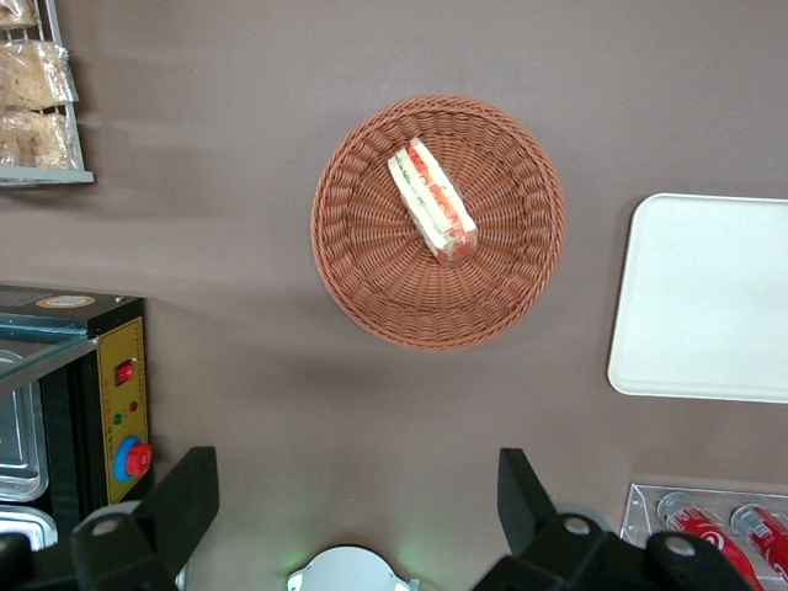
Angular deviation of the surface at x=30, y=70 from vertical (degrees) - 86°
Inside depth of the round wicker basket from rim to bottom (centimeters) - 4.6 cm
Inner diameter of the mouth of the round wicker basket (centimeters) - 27.5 cm
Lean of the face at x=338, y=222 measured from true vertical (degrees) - 38°
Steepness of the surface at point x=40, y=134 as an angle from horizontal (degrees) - 9°
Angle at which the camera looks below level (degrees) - 77°
